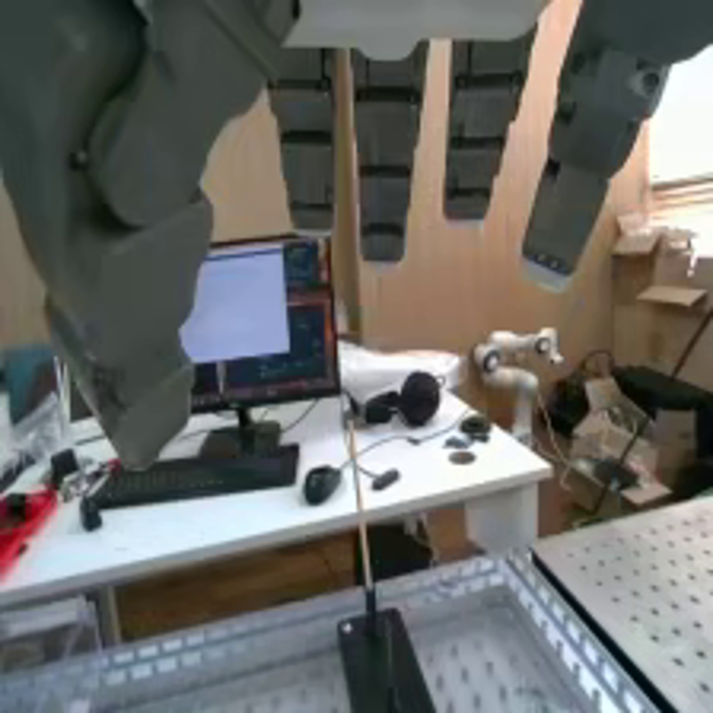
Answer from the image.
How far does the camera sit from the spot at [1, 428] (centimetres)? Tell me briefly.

Relative to the camera, the spot at [1, 428] sits at a depth of 120.6 centimetres.

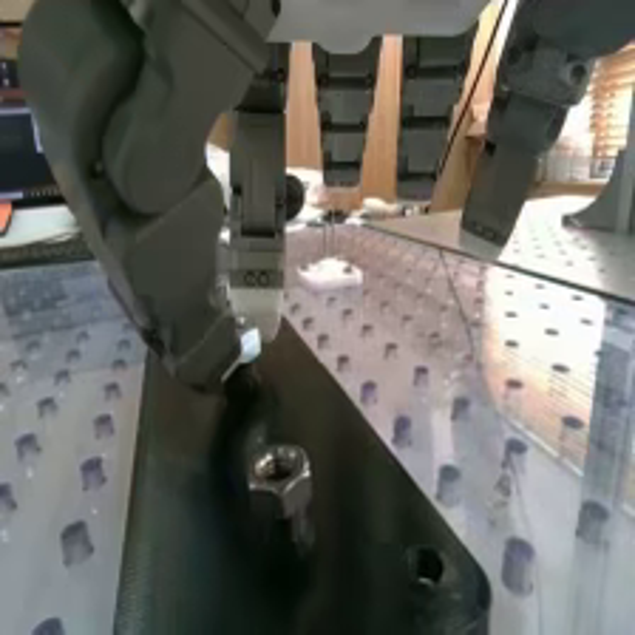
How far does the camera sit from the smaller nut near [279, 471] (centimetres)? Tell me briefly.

Relative to the camera, the smaller nut near [279, 471] sits at a depth of 8.6 centimetres.

